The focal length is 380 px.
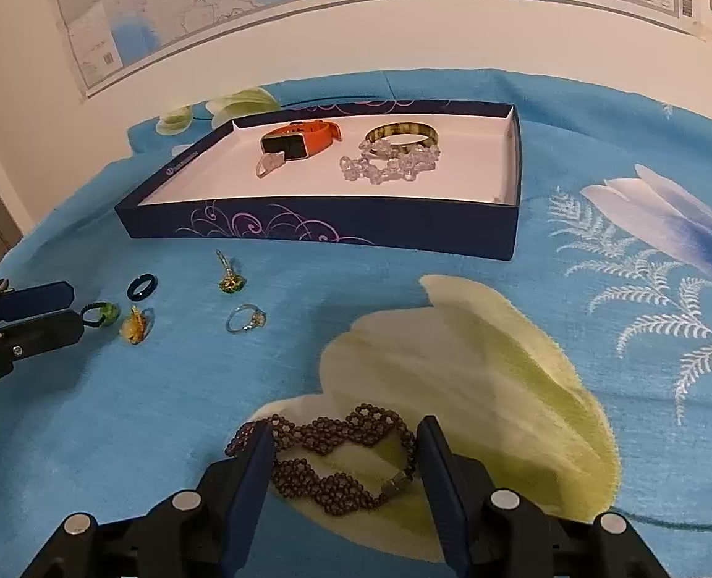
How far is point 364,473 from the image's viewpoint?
0.379 feet

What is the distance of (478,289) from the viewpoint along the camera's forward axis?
0.169 metres

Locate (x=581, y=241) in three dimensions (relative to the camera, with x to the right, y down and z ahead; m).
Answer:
(0.126, -0.030, 0.185)

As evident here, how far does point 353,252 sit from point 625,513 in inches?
6.93

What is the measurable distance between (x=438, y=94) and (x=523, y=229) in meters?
0.238

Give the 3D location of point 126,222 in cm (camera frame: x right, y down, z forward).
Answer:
(-18.9, -6.1, 27.2)

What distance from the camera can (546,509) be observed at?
9.3 cm

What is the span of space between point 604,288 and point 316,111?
30.6 cm

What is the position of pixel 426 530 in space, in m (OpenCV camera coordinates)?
(0.022, 0.073, 0.098)

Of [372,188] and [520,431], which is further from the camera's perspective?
[372,188]

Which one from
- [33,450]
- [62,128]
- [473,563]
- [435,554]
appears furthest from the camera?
[62,128]

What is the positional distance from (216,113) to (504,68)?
0.378 m

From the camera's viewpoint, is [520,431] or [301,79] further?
[301,79]

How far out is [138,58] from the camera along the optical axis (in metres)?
0.460

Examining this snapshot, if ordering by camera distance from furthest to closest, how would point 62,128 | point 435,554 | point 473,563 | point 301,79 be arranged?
1. point 62,128
2. point 301,79
3. point 435,554
4. point 473,563

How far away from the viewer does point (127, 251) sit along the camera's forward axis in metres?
0.269

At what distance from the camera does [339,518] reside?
10.5 centimetres

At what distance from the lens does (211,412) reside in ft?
0.474

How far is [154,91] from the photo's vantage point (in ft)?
1.638

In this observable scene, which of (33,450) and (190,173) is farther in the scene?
(190,173)

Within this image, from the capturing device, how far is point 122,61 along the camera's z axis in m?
0.468

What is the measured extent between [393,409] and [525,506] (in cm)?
7.0

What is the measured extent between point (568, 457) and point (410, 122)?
0.300m
